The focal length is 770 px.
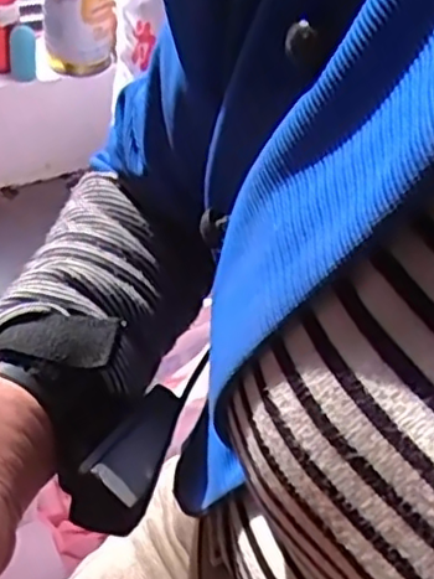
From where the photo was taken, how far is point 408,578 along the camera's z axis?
18.0 centimetres

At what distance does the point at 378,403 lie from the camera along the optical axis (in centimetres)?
18.4

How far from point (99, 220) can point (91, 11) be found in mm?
1136

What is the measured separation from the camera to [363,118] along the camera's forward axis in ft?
0.643

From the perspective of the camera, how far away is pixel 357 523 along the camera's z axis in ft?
0.617

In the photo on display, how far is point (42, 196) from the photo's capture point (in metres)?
1.553

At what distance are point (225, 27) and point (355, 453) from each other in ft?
0.418

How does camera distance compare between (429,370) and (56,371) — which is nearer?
(429,370)

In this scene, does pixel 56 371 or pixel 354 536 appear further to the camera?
pixel 56 371

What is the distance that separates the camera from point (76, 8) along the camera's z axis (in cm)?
135.7

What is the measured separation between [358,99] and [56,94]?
133.0 cm

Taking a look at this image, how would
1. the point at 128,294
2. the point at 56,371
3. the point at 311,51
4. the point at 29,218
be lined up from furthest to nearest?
the point at 29,218 > the point at 128,294 > the point at 56,371 > the point at 311,51

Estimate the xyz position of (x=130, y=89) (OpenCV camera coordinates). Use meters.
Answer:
(-0.039, -0.088, 0.351)

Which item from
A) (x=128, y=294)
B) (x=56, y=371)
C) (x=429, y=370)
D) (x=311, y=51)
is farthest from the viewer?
(x=128, y=294)

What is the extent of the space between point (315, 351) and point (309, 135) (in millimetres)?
56

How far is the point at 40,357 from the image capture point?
29.7 cm

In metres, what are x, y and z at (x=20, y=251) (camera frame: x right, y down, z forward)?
(-0.380, -0.073, 1.479)

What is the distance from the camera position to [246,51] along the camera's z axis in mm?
229

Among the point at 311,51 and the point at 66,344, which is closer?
the point at 311,51

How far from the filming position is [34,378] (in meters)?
0.295

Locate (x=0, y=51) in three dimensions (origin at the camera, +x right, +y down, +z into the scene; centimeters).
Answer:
(-38.8, -42.2, 140.1)

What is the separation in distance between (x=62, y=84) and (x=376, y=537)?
136.4cm

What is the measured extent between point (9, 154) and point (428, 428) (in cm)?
140.9
